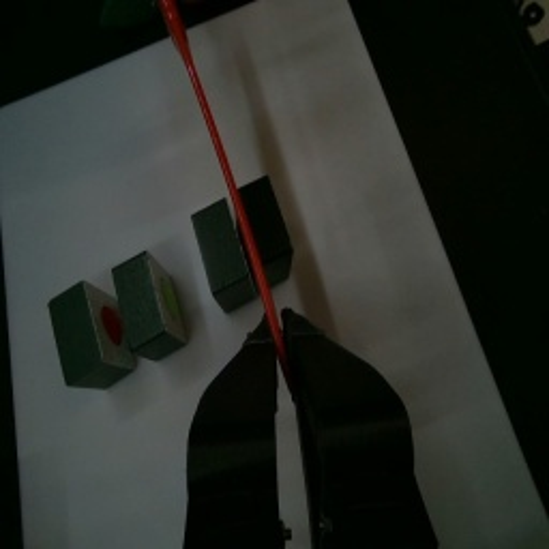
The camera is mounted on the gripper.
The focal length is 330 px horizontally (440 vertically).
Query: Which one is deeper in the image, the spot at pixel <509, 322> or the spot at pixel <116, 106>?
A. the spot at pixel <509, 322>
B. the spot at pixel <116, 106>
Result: B.
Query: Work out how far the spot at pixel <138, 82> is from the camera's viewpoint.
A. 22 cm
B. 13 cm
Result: A.
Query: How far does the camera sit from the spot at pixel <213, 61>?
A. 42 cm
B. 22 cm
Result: B.
